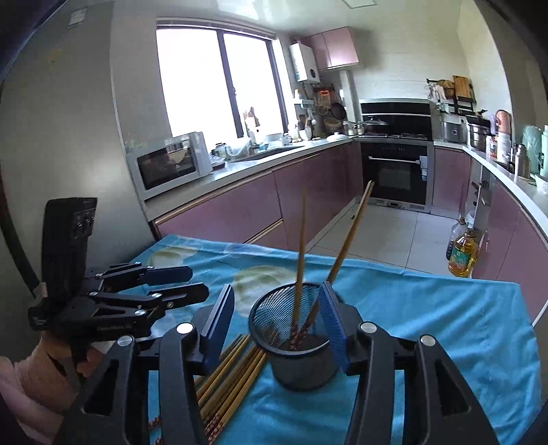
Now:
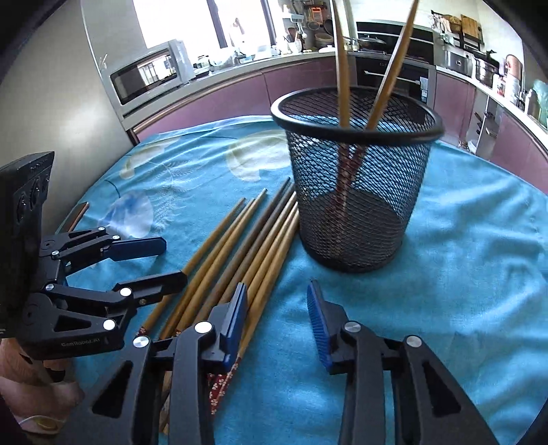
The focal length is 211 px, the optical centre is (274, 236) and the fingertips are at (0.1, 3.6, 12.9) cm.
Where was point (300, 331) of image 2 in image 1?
[265, 418]
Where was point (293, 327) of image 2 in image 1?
[260, 415]
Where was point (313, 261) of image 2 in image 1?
[277, 382]
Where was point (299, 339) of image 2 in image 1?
[264, 422]
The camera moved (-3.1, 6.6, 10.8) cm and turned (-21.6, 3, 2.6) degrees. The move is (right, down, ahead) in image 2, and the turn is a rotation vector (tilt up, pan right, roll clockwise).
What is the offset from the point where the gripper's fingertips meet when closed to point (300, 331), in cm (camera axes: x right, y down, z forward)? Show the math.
Match in image 1: (265, 418)
Lens distortion: too large to triangulate
Depth: about 11.6 cm
Right of the camera: about 1.5 cm
Down from the camera: about 5.6 cm
Offset = (right, down, depth) - fingertips = (1.5, 5.6, 11.6) - (0.1, 3.6, 12.9) = (1.4, 2.0, -1.3) cm
Is that point where the fingertips would close? maybe
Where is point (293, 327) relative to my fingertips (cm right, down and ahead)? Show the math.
Match in image 1: (260, 415)
Lens distortion: too large to triangulate
Depth: about 11.9 cm
Right of the camera: about 1.1 cm
Down from the camera: about 5.5 cm
Offset = (right, down, depth) - fingertips = (1.1, 5.5, 11.9) - (0.1, 3.6, 12.9) = (1.0, 1.9, -1.0) cm
Is that point where the fingertips would close? maybe
